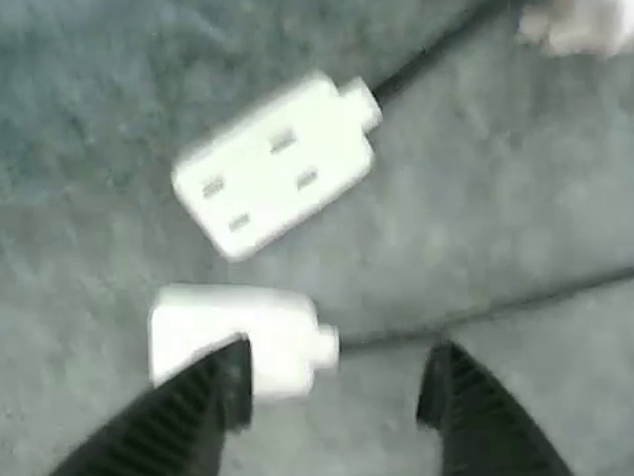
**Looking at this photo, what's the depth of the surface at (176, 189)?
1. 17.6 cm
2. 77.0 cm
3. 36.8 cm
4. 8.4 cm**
1

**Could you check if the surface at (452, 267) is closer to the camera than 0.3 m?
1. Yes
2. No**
1

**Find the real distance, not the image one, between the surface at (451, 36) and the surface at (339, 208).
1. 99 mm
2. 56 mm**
2

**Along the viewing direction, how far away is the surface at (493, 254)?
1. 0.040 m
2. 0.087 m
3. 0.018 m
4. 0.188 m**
4

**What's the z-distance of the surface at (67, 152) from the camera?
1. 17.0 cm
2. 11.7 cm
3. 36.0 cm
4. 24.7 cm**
1

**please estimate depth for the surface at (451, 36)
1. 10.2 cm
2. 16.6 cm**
2

